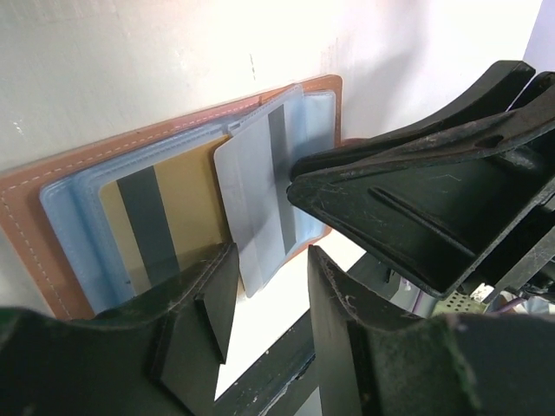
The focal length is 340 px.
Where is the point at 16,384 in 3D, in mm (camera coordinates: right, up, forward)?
(-24, -16, 30)

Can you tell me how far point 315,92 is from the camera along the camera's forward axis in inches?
6.66

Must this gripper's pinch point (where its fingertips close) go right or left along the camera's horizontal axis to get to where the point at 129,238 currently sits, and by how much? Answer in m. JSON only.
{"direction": "left", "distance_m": 0.046}

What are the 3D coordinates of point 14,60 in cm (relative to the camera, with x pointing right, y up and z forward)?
(-6.6, 3.7, 8.3)

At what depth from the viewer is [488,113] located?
15.8 centimetres

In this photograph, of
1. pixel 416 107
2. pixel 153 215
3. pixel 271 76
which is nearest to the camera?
pixel 153 215

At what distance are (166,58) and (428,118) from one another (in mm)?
128

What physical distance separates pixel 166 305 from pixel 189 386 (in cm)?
1.9

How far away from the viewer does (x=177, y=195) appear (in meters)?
0.120

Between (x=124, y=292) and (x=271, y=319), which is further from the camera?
(x=271, y=319)

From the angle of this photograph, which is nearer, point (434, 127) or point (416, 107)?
point (434, 127)

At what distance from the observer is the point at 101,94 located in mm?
100

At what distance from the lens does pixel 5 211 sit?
0.088 m

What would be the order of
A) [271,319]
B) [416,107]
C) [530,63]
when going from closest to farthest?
[271,319] < [416,107] < [530,63]

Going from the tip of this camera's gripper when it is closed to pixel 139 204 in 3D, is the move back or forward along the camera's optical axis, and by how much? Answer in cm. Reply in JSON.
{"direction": "back", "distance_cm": 4.0}

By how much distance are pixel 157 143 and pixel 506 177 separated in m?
0.129

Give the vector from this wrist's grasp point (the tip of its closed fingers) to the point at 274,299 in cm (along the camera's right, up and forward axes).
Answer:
(0.0, -4.2, 7.4)

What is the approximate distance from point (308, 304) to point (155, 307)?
40 millimetres

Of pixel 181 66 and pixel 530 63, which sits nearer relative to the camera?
pixel 181 66

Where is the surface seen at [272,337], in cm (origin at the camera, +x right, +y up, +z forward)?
(-0.6, -9.1, 24.3)

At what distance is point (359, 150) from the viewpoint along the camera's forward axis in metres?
0.166

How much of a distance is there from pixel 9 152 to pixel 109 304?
5.7 cm

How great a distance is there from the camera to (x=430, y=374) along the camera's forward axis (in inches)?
1.18

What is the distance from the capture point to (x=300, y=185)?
5.74 inches

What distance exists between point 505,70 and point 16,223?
0.657ft

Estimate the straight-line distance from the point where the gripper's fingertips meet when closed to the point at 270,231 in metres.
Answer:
0.026

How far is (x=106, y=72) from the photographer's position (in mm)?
99
